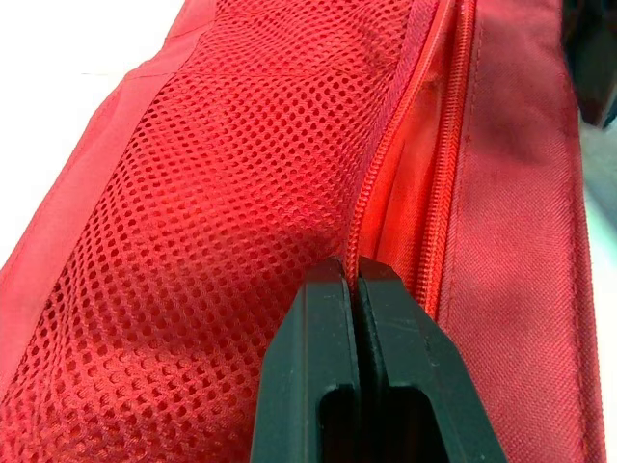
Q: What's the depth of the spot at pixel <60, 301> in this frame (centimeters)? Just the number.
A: 11.0
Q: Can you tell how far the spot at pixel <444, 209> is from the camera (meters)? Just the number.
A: 0.104
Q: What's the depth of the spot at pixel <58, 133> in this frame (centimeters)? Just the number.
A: 19.4
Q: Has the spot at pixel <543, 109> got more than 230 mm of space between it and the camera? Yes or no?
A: no
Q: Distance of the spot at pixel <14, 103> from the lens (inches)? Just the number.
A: 9.0
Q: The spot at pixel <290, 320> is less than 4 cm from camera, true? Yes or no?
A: no
